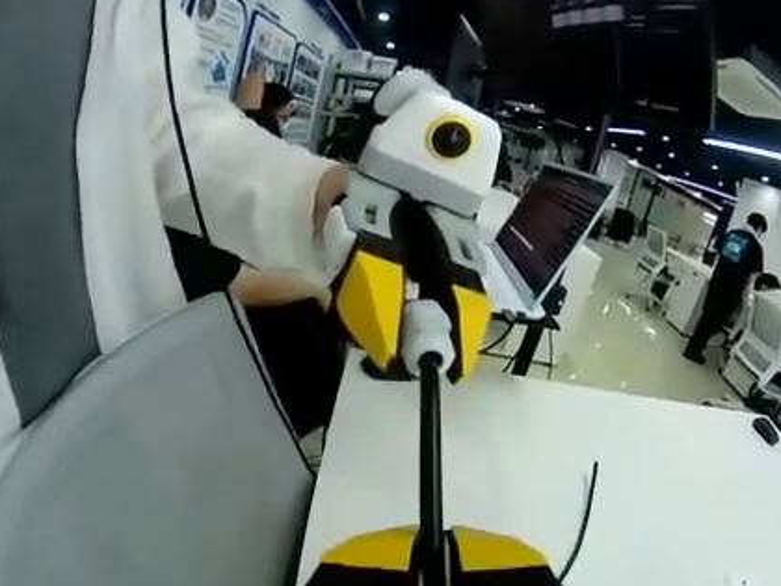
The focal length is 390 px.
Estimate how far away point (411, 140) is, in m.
0.199
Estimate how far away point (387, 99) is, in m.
0.209
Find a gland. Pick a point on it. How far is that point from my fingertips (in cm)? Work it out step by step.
Where the fingertips would meet: pixel (452, 532), depth ≈ 12.5 cm
Gland: pixel (424, 335), depth ≈ 14.4 cm
Forward = object depth - fingertip depth = 14.4 - 12.5 = 1.9 cm
Right of the fingertips ≈ -1.0 cm
Down from the fingertips ≈ -6.8 cm
Total distance = √(forward² + right² + down²) = √(1.9² + (-1.0)² + (-6.8)²) = 7.1 cm
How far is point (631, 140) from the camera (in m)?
4.726
